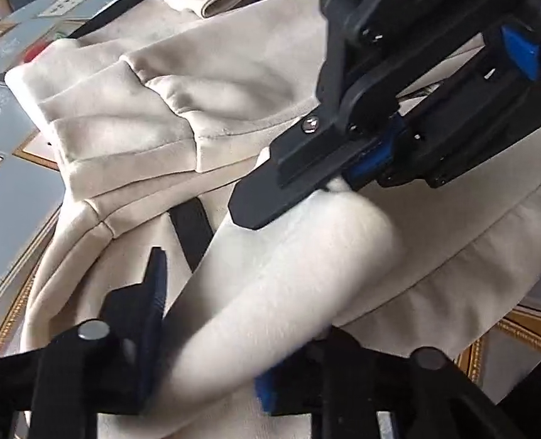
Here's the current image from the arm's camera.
The large cream fleece garment located at (252,66) and the point at (259,210): which one is nearer to the camera?

The point at (259,210)

What is the distance between the camera and the point at (171,69) in millimeters?

242 mm

From the camera, how far is the point at (357,313) in millimeters?

153 mm

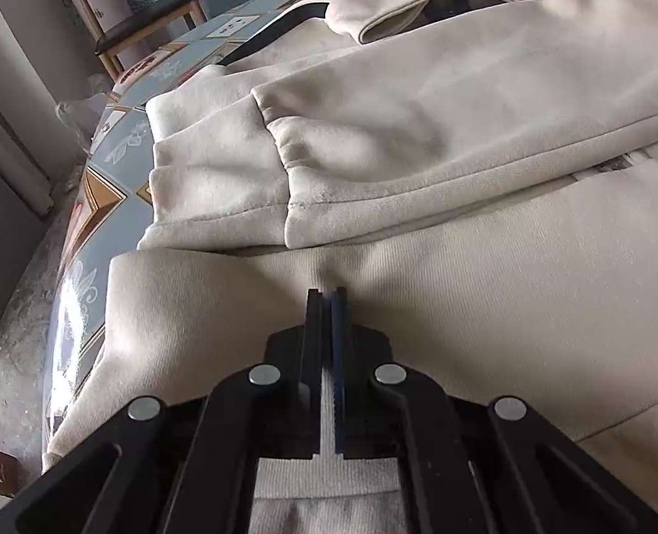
The patterned cover located at (99,196) and the cream sweatshirt located at (481,109): which one is nearer to the camera?

The cream sweatshirt

What is the distance between the camera and the point at (266,486) in millimeters?

114 mm

From the camera, how far is the point at (196,164) in millimeters?

201 mm

